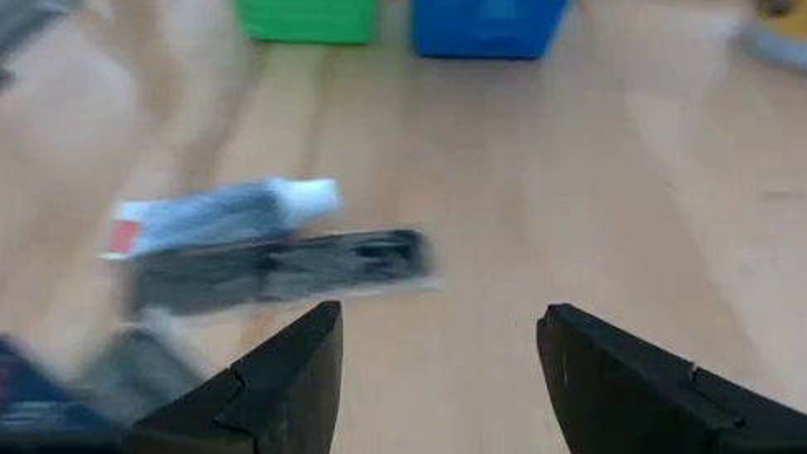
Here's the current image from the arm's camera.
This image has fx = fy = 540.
To bring the grey sachet to the horizontal middle of the image, push it to the right.
The translation of the white tube located at (221, 214) that puts it where the grey sachet located at (277, 264) is, in camera coordinates, is 0.9 in to the right, 0.8 in down and 0.0 in back.
